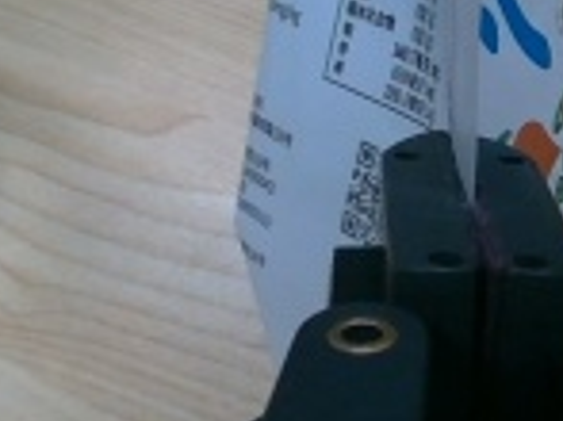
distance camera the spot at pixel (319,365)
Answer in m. 0.069 m
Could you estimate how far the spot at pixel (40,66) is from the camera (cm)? 27.0 cm
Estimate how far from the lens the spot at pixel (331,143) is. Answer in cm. 12.7 cm
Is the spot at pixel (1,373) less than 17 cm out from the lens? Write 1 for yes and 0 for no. 0
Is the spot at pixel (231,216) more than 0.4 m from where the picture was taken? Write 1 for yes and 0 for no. 0
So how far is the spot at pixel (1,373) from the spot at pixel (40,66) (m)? 0.101 m
